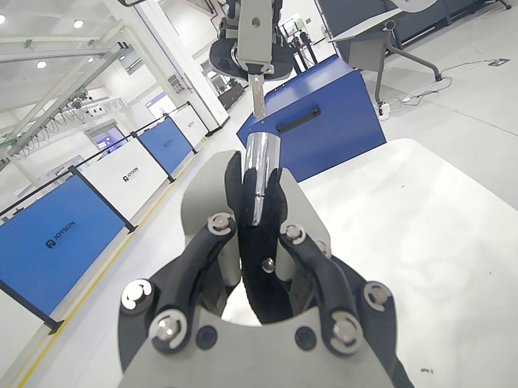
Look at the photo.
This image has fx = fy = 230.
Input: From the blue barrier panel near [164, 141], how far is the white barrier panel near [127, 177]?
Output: Approximately 1387 mm
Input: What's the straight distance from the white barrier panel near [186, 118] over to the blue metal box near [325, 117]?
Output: Approximately 5740 mm
